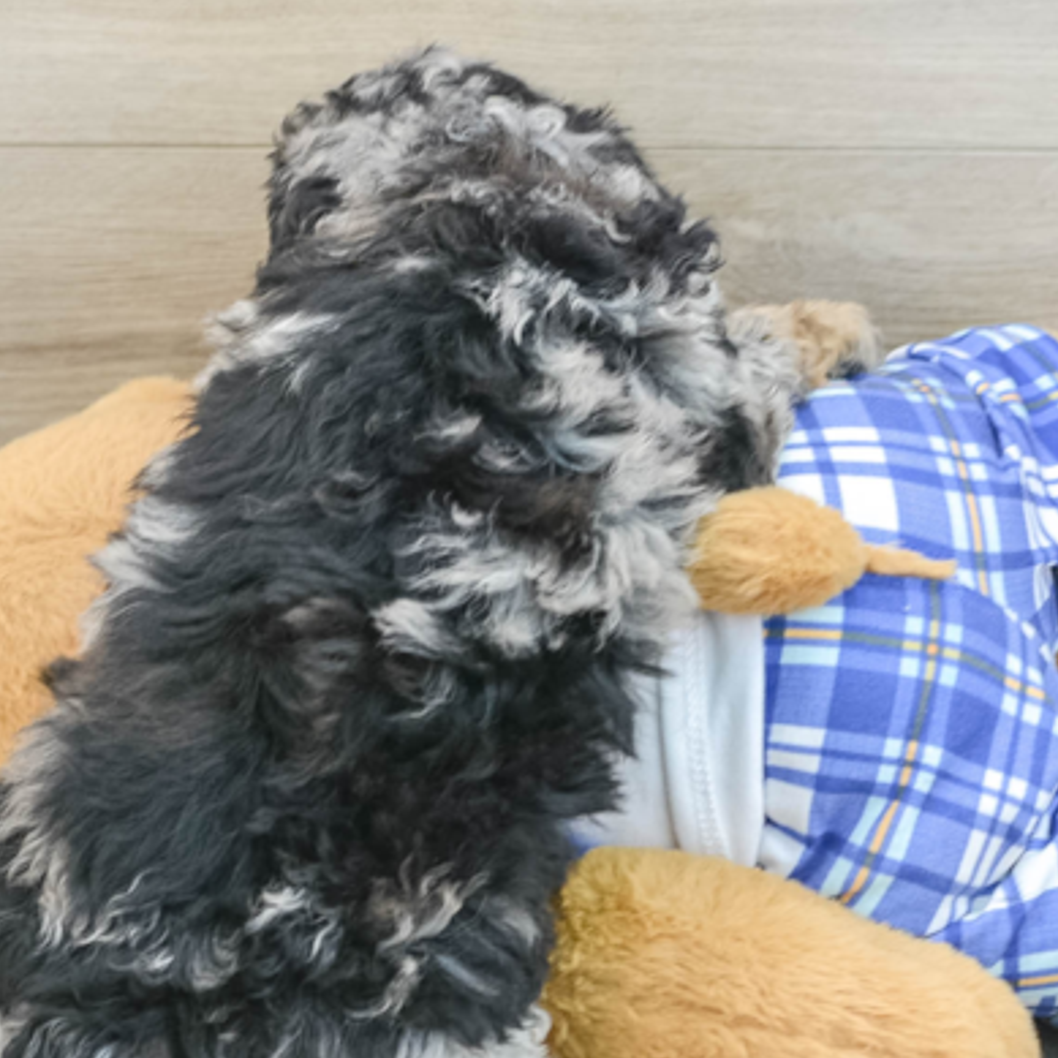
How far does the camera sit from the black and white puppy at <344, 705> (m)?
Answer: 0.509
